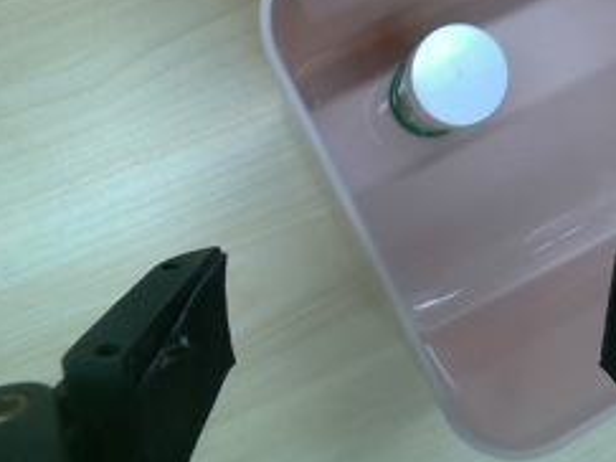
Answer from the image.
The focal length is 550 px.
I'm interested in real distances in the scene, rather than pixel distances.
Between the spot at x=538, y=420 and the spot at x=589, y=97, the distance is 18.7 cm.
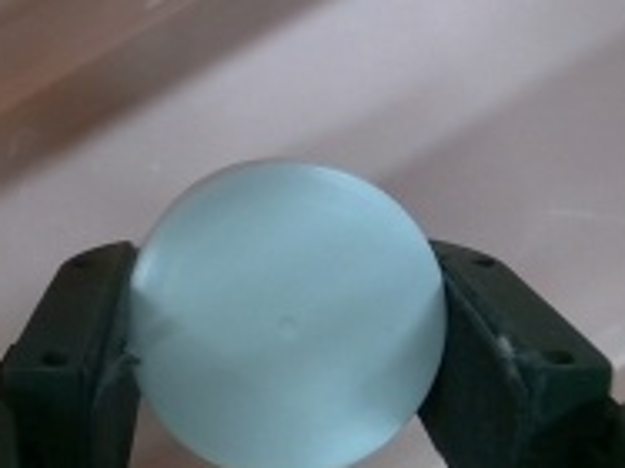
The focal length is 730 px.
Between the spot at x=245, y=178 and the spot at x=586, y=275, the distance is 14.9 cm.
